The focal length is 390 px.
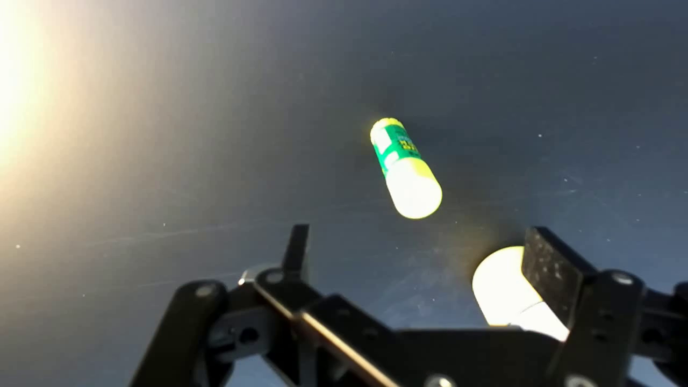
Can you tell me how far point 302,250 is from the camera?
0.13m

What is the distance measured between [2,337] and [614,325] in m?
0.57

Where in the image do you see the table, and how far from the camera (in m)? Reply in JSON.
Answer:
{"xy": [214, 119], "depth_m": 0.335}

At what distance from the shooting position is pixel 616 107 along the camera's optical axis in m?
0.36

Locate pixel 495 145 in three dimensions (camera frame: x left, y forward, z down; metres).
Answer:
(-0.139, 0.368, -0.046)

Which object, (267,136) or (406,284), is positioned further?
(406,284)

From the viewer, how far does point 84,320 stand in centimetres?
43.3

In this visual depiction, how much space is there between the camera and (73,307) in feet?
1.39

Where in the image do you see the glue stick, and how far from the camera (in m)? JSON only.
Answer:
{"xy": [404, 164], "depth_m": 0.274}

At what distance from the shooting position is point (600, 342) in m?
0.08

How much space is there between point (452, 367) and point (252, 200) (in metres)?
0.32

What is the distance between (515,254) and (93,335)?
473 mm

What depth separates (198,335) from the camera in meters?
0.09

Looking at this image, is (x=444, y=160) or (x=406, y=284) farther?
(x=406, y=284)

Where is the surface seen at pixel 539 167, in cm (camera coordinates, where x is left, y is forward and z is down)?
(-18.7, 38.3, -2.7)

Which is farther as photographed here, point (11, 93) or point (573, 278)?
point (11, 93)

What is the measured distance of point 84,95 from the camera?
0.32 metres

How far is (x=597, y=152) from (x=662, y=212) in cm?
11.8

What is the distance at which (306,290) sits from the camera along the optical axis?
110 millimetres

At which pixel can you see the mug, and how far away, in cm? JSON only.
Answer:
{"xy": [507, 287], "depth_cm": 38.3}
